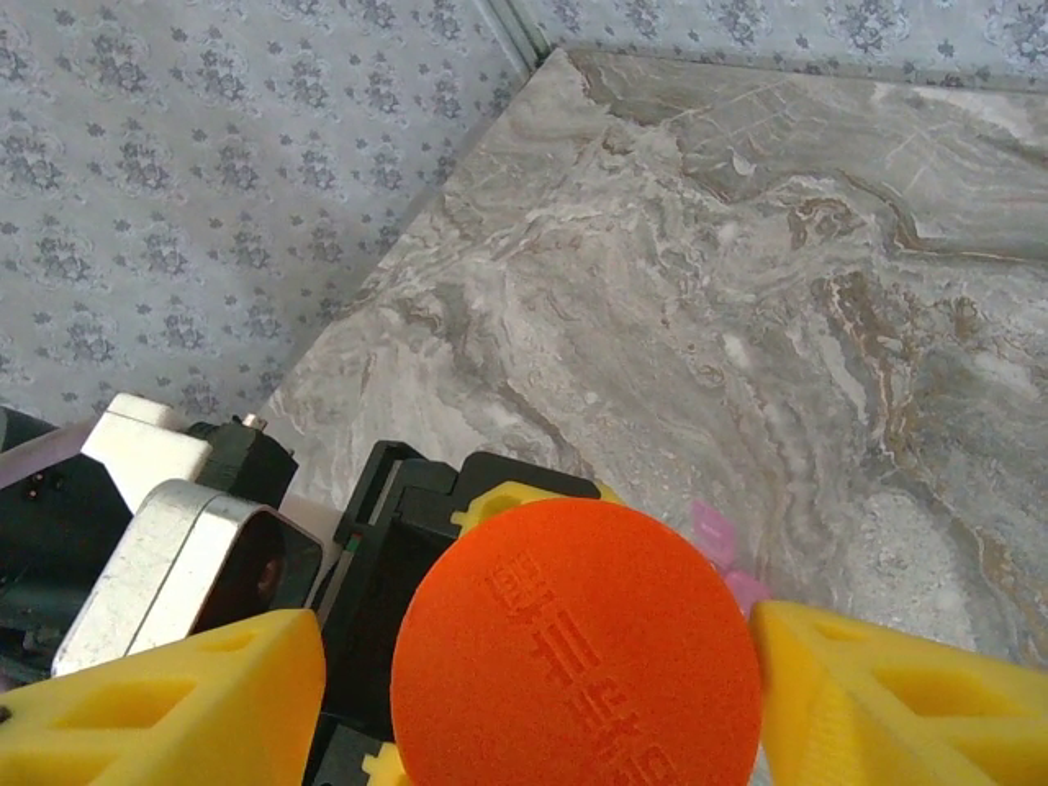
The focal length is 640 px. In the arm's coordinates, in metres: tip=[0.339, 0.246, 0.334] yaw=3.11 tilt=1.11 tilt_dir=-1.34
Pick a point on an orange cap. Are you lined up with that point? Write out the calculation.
Orange cap: pixel (577, 650)
Going straight down, the gripper lands at: (533, 635)
Gap right in the picture ≈ 0.009 m
Gap up in the picture ≈ -0.004 m
Picture right, in the arm's axes = (cos(yaw), sin(yaw)) = (cos(3.11), sin(3.11)) = (-1.000, 0.032)
Picture up, in the arm's axes = (-sin(yaw), cos(yaw)) = (-0.032, -1.000)
Move = gap right × picture right + gap up × picture up = 0.009 × (-1.000, 0.032) + (-0.004) × (-0.032, -1.000) = (-0.009, 0.004) m
Goal = tip + move = (0.339, 0.246) + (-0.009, 0.004) = (0.330, 0.250) m
Distance to move = √((-0.009)² + 0.004²) = 0.010 m
Lined up (within 0.02 m)? 0.010 < 0.02, so yes
